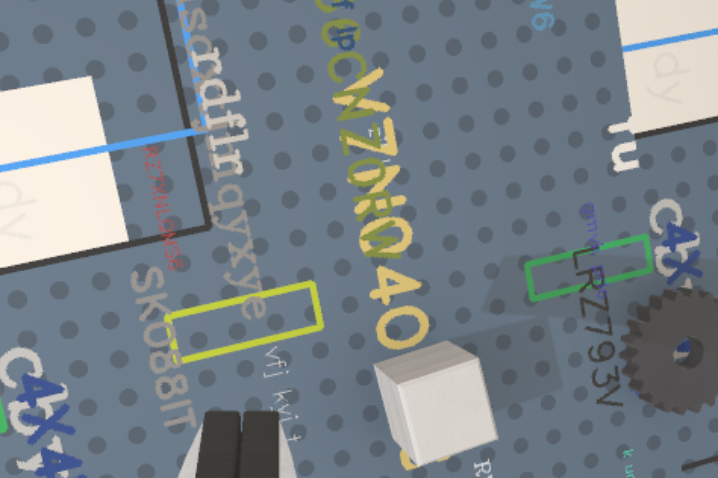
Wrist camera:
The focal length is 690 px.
Input: Which is the shorter reach from the fingertips, the gear or the block?
Output: The block
Input: From the fingertips, how far forward (along the gripper axis) is point (106, 368) in cm?
Output: Roughly 6.6 cm
Input: Left of the end effector or right of it, where's point (106, 368)?
Output: Left
